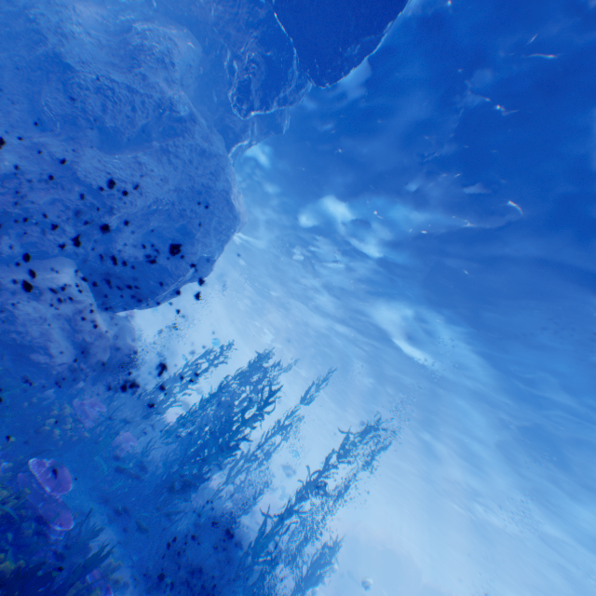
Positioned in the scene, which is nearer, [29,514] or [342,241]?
[29,514]

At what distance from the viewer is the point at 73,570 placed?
4852mm

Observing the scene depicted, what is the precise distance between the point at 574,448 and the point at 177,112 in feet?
62.3

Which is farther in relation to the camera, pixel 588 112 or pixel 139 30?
pixel 139 30

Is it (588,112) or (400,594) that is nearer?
(588,112)

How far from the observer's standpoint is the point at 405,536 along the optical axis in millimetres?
46312

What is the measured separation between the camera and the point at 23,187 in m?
8.02

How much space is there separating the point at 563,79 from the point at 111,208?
11.4 m

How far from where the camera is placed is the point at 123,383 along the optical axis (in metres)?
15.4

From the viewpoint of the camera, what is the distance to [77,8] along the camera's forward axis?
28.2 feet

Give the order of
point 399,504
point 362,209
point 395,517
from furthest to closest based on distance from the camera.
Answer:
point 395,517
point 399,504
point 362,209

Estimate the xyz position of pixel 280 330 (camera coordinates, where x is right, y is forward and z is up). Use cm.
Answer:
(-170, 2938, -317)

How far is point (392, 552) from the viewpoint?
1141 inches

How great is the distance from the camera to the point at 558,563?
17906 mm

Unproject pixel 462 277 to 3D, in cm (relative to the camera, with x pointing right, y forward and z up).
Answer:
(592, 1073, 72)

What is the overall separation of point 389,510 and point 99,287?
49.3 metres

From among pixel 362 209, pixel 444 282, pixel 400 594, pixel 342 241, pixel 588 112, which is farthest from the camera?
pixel 400 594

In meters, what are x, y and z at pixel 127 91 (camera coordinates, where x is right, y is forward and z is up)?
(-5.01, 8.73, 6.05)

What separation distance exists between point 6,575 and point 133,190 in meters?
8.72

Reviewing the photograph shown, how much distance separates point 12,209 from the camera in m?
7.90

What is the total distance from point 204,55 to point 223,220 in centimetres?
551

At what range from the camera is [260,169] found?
51.5 feet

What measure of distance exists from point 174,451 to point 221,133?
12.0 meters
